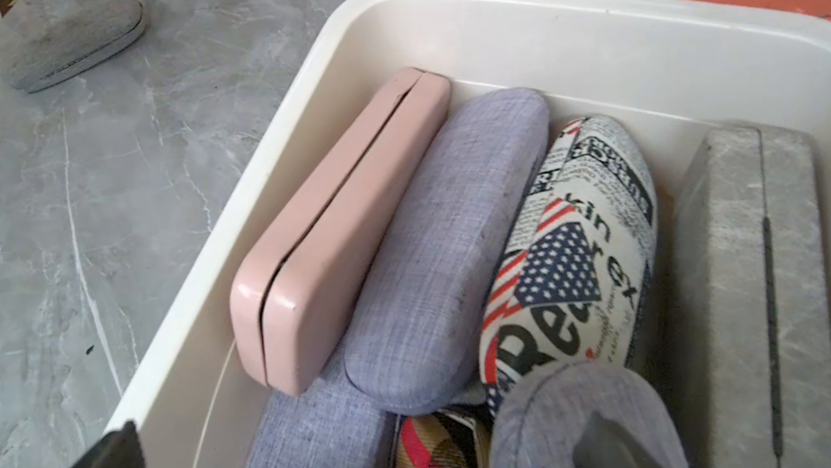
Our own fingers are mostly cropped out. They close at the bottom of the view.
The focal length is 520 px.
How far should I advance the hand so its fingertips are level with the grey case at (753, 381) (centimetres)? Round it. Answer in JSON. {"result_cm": 6}
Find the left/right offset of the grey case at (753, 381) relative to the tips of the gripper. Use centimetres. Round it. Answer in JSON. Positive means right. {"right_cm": 13}
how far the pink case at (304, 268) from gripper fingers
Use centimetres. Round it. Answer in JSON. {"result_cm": 9}
